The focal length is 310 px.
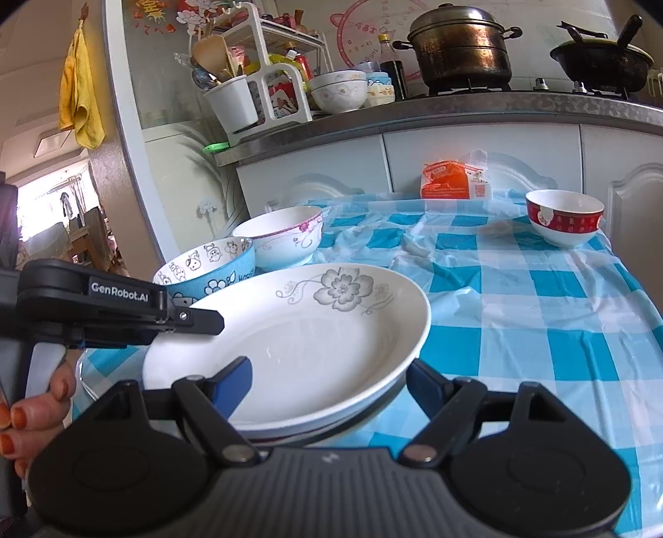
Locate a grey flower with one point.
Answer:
(339, 289)

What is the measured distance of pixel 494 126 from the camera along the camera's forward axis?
1.368ft

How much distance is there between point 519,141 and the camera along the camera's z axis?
411 mm

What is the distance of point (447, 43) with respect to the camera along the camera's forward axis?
1.537ft

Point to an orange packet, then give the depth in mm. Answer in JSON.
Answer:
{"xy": [452, 180], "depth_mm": 434}

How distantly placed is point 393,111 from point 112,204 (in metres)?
0.649

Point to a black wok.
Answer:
(601, 62)

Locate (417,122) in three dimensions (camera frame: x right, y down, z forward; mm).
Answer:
(155, -295, 472)

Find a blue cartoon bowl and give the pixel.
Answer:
(207,269)

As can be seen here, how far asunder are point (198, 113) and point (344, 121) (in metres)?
0.430

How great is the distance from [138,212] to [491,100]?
70.1 centimetres

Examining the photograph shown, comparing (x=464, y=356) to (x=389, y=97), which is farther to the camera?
(x=389, y=97)

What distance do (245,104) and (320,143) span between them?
19.2 cm

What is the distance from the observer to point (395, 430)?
0.153 m

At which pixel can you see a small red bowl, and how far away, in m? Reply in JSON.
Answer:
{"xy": [564, 224], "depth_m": 0.249}

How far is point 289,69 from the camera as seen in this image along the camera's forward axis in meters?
0.503

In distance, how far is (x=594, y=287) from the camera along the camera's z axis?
8.02 inches

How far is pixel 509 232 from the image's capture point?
340 mm

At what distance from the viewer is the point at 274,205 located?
2.283 ft

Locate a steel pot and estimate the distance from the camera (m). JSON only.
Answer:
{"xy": [460, 46], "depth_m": 0.457}

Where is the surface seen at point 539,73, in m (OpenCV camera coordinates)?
(0.646, -0.670, 0.605)

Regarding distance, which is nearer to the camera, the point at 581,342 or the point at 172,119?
the point at 581,342

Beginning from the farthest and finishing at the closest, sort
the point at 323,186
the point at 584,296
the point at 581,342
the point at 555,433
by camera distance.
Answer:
the point at 323,186
the point at 584,296
the point at 581,342
the point at 555,433
